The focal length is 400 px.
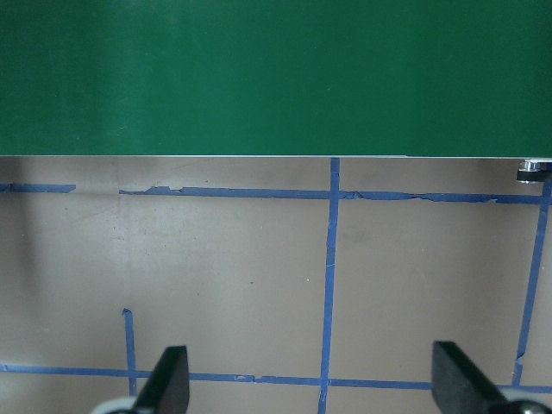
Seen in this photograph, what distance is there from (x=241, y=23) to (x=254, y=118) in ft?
0.274

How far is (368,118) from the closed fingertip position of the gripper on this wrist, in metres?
0.259

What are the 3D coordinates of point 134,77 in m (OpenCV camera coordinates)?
(-0.132, -0.120, 0.369)

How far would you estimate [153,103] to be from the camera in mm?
373

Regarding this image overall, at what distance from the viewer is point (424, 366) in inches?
19.51

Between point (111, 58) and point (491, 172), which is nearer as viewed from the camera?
point (111, 58)

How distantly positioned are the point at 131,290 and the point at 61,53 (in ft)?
0.896

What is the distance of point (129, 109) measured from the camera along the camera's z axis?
37.5 cm

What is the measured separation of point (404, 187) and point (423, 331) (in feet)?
0.589

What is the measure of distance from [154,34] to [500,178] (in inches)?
15.34

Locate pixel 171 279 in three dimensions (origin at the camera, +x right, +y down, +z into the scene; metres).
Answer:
(-0.129, 0.088, 0.485)

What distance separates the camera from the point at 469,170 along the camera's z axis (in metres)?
0.446

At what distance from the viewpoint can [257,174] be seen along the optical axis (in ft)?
1.497

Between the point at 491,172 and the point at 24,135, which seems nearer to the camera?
the point at 24,135

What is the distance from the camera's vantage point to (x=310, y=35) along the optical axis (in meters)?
0.358

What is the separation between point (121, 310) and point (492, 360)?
0.461 metres

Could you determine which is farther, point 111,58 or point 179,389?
point 111,58

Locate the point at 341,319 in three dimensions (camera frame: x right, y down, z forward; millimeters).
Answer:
(77, 137, 487)

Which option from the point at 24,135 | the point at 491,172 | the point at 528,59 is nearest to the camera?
the point at 528,59

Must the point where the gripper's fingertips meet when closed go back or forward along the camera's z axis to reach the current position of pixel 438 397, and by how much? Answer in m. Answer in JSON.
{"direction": "back", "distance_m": 0.020}

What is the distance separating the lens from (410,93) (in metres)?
0.362

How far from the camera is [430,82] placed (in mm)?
360

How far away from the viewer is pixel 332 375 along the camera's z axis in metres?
0.503

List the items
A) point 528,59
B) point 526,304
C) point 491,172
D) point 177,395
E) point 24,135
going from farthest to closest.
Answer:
1. point 526,304
2. point 491,172
3. point 24,135
4. point 528,59
5. point 177,395

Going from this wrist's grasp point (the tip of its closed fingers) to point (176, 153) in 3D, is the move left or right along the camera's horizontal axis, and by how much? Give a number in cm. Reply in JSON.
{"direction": "left", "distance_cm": 10.8}

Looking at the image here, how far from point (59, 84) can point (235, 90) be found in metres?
0.166

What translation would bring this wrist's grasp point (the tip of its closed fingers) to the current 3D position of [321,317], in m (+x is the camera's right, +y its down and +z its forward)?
(0.041, 0.077, 0.328)
